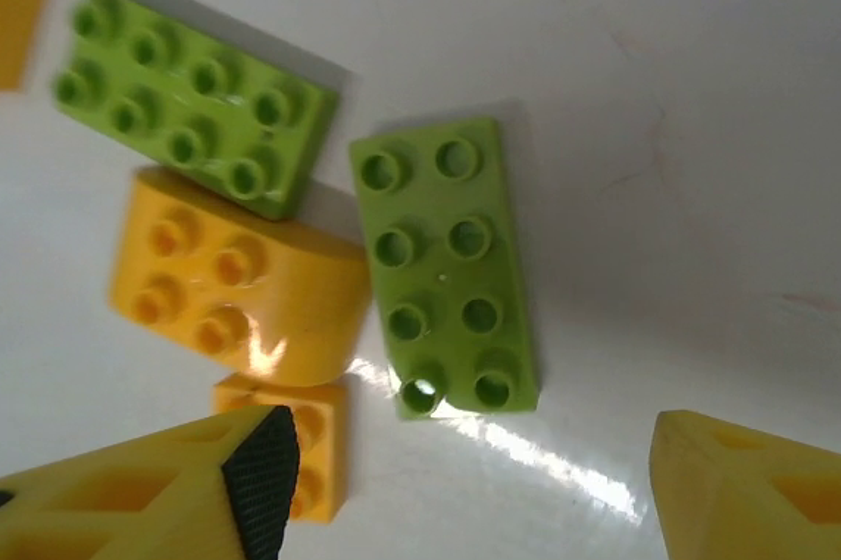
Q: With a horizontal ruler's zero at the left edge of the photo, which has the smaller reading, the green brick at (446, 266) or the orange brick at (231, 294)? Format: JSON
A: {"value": "the orange brick"}
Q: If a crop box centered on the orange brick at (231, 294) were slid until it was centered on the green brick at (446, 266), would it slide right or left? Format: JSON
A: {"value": "right"}
